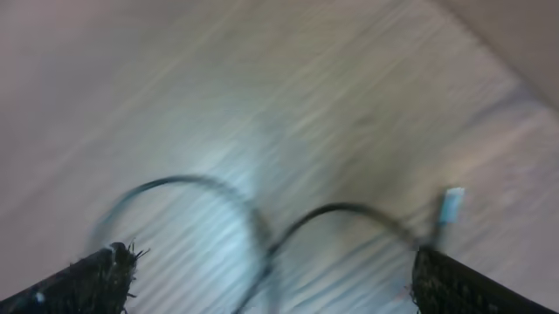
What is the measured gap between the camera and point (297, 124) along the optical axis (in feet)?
0.780

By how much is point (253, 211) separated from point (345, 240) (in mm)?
78

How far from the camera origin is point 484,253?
0.223 m

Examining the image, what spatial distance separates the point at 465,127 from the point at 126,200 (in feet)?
0.952

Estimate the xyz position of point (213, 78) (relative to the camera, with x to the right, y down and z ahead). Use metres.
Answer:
(-0.055, -0.066, 0.244)

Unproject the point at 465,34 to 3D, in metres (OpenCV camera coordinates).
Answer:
(0.160, -0.102, 0.237)

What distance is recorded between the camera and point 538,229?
0.729 ft

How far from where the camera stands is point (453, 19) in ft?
0.781

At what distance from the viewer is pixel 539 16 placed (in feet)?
0.755

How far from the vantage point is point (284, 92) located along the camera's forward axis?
9.46 inches

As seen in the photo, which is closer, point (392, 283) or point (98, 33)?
point (392, 283)

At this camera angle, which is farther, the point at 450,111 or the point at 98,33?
the point at 98,33

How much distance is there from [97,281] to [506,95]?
0.296 m

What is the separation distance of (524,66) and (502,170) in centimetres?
8.8

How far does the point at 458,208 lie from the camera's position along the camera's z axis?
22.6 centimetres

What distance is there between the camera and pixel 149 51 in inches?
9.80

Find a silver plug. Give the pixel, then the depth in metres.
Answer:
(451,207), 0.227 metres
